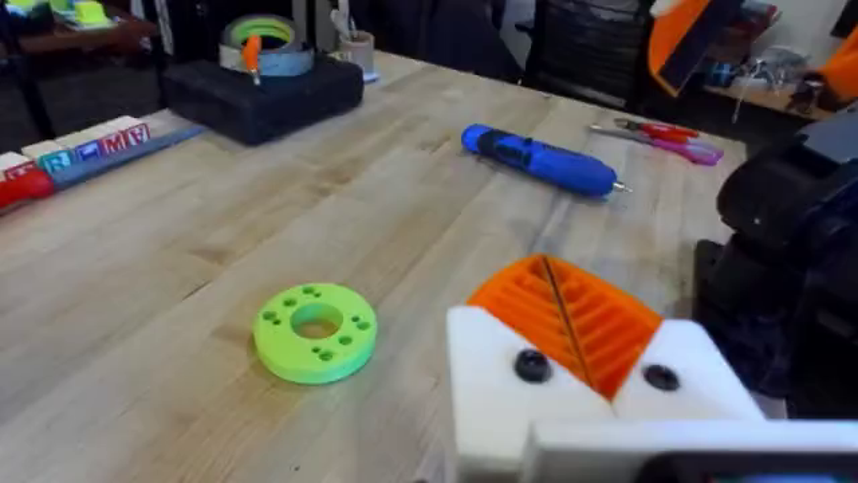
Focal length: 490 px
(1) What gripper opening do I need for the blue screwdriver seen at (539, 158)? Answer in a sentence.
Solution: The estimated width of the blue screwdriver seen at (539, 158) is 45 mm.
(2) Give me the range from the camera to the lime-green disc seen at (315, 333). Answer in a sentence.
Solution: In this image, the depth of the lime-green disc seen at (315, 333) is roughly 368 mm.
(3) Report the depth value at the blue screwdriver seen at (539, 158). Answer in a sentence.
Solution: Seen from the camera, the blue screwdriver seen at (539, 158) lies at a depth of 605 mm.
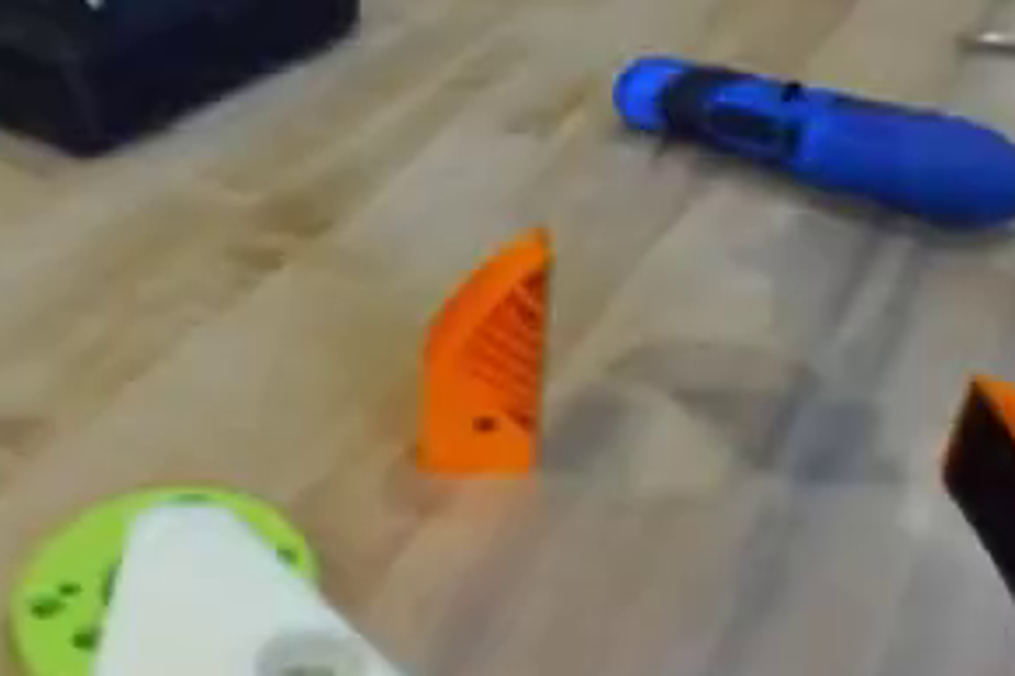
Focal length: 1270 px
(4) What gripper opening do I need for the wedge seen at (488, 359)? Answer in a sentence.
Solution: The estimated width of the wedge seen at (488, 359) is 40 mm.
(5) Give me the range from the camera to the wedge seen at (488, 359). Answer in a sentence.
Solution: In this image, the depth of the wedge seen at (488, 359) is roughly 422 mm.
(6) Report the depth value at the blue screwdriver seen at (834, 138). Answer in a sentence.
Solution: Seen from the camera, the blue screwdriver seen at (834, 138) lies at a depth of 594 mm.
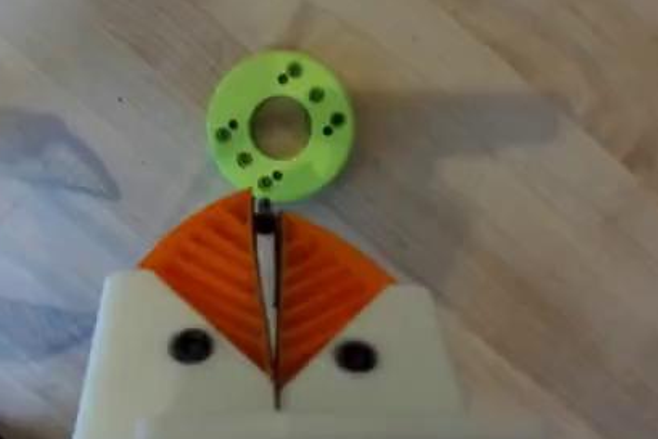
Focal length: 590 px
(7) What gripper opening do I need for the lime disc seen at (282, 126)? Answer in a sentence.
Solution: The estimated width of the lime disc seen at (282, 126) is 87 mm.
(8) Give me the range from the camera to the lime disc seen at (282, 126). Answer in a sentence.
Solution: In this image, the depth of the lime disc seen at (282, 126) is roughly 364 mm.
